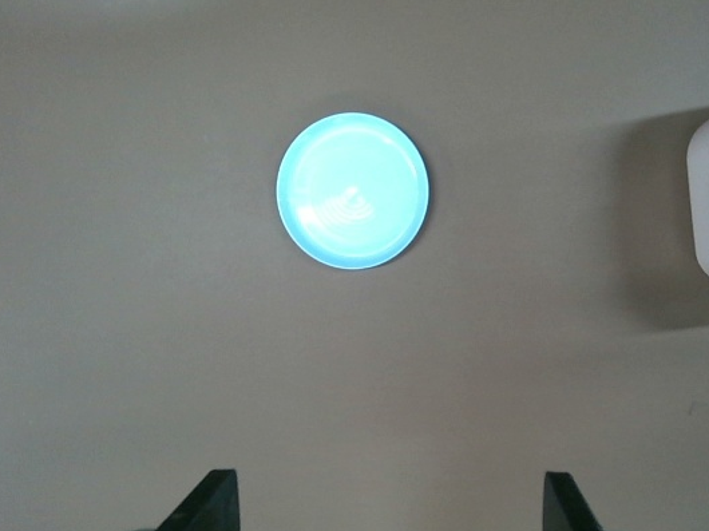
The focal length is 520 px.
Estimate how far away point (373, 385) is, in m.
0.67
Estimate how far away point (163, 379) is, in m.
0.69
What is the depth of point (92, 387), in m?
0.70
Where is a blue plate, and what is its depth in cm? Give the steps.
Pixel: (352, 182)
Edge pixels: (298, 136), (407, 245)
Span in the image = sqrt((407 - 298)^2 + (245 - 136)^2) = 154 px
Actual span: about 18.5 cm
Distance = focal length * actual span / span in the image = 520 * 18.5 / 154 = 62.5 cm
